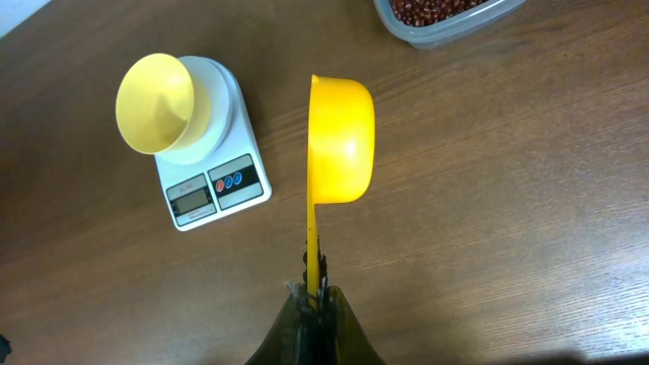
point (148, 326) rearward offset from point (342, 212) = 8.8cm.
viewer distance to point (520, 238) = 32.9cm.
point (282, 217) z distance from camera = 41.7cm.
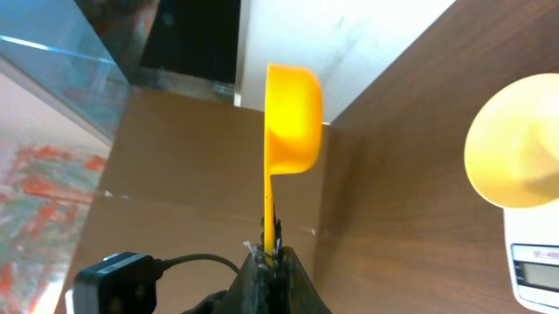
point (321, 78) rearward offset from point (534, 265) = 53.0cm.
viewer distance to point (193, 269) = 89.3cm.
point (61, 252) z distance from camera = 156.4cm.
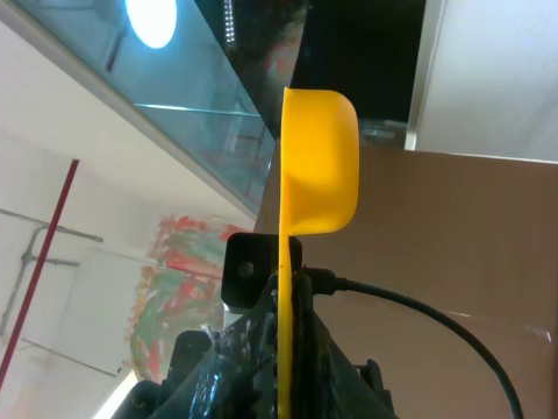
point (165, 91) rearward offset from point (290, 147) = 101.6cm.
viewer distance to point (55, 175) = 165.7cm.
point (180, 317) z distance from camera = 191.4cm.
